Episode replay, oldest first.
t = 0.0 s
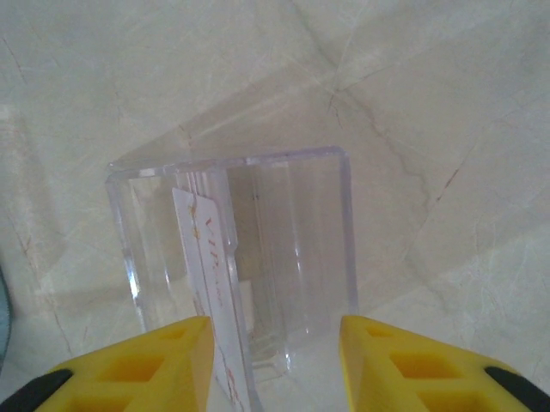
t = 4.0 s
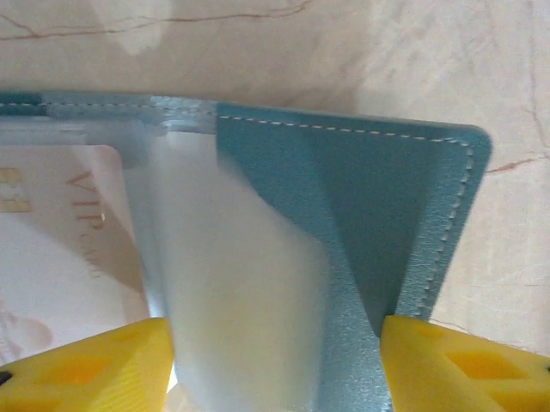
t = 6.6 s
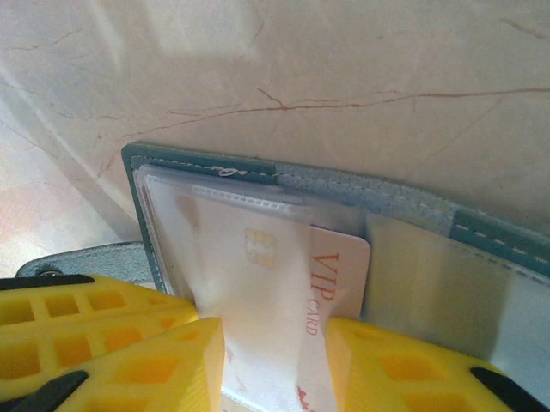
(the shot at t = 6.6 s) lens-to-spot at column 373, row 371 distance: 6.2 cm
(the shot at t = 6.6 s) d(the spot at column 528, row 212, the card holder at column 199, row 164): 7.6 cm
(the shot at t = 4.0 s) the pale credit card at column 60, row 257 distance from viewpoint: 8.8 cm
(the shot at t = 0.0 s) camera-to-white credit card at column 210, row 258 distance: 11.0 cm
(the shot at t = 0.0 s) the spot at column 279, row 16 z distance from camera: 13.5 cm
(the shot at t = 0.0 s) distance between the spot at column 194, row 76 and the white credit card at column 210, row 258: 7.6 cm
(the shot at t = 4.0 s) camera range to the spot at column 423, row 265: 8.5 cm
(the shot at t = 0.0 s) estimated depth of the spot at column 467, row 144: 15.5 cm
